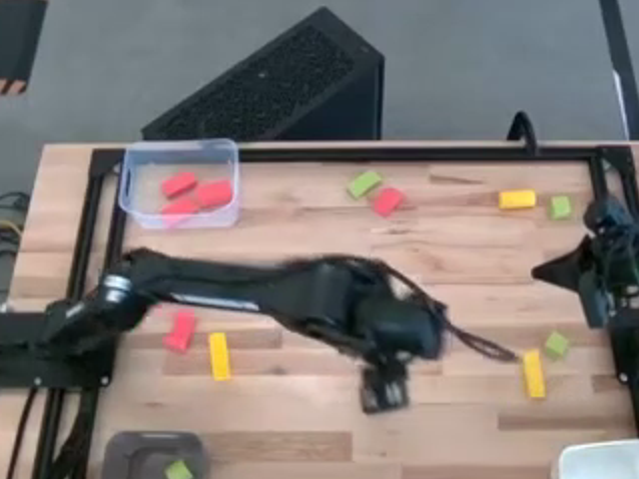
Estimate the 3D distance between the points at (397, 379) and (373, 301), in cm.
13.9
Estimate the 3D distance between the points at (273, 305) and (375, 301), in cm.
10.4
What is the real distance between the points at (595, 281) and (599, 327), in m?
0.052
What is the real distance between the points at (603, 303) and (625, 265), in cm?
6.6
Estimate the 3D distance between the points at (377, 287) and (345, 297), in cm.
4.6
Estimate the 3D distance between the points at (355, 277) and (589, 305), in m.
0.253
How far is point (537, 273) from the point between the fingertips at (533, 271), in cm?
1.1
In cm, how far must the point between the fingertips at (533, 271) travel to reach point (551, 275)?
2.8
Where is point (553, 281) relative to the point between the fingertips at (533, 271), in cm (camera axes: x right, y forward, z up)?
1.9, -2.0, -1.1
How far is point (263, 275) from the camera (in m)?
0.634
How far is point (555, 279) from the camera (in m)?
0.776
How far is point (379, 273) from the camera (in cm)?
78.3
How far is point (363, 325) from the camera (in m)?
0.629
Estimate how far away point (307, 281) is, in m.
0.616
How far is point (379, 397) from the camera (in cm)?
73.9
